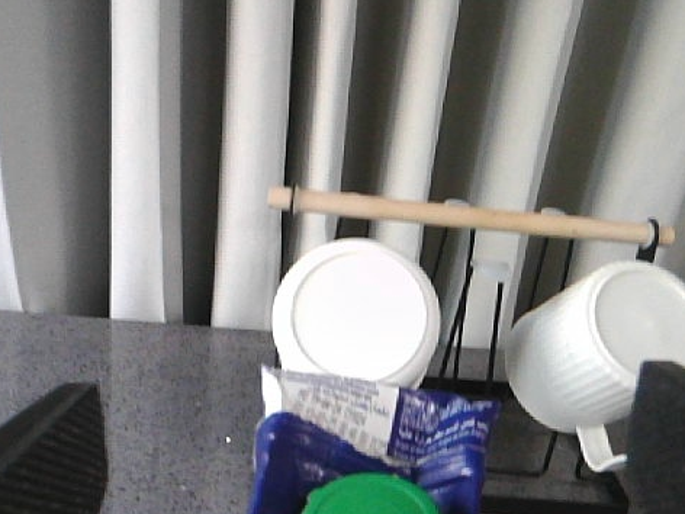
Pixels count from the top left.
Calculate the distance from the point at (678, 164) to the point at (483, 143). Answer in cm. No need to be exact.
15 cm
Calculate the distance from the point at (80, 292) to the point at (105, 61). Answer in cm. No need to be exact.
19 cm
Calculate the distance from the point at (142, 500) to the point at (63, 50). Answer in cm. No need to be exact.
33 cm
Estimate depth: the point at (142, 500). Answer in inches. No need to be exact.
17 in
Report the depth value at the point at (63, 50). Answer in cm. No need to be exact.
53 cm
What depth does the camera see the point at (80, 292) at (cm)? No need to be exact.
62 cm
